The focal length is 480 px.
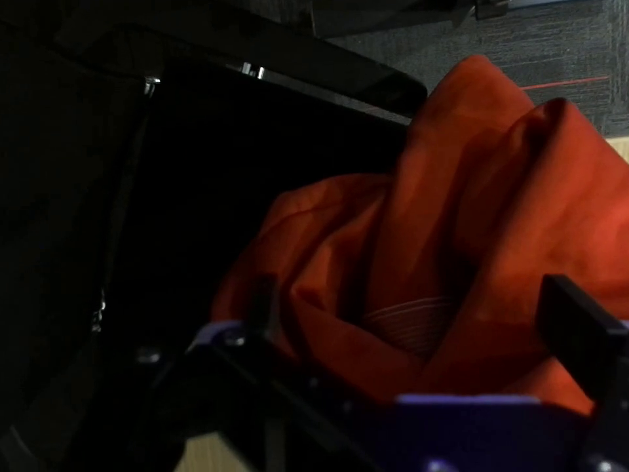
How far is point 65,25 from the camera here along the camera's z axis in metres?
0.419

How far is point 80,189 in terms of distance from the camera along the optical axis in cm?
59.9

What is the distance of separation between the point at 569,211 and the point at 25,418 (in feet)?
2.085

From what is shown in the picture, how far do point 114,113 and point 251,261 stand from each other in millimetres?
354

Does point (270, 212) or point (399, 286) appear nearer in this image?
point (399, 286)

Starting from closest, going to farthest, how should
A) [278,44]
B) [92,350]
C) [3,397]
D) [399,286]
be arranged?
[399,286] < [278,44] < [3,397] < [92,350]

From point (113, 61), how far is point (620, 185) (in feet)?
1.575

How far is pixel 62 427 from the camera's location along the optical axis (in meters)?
0.615

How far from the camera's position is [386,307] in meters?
0.301

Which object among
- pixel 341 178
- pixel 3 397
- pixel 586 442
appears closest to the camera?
pixel 586 442

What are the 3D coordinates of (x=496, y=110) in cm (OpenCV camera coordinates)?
(12.4, -8.5, 32.7)

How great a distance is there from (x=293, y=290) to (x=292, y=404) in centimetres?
22.8

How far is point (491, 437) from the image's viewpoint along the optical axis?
0.086 meters

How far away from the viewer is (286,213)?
34.0 cm

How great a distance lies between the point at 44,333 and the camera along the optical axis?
609 mm

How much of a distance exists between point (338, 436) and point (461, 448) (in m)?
0.020

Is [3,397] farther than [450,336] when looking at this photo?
Yes

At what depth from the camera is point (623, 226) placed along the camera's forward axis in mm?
261

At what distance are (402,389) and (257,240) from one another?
0.154 m

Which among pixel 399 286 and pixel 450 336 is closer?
pixel 450 336

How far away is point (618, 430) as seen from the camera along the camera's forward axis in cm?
7.7

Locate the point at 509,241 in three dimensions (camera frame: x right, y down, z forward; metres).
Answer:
(0.103, 0.003, 0.252)

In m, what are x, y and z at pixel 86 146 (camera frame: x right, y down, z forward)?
(-0.269, -0.105, 0.568)
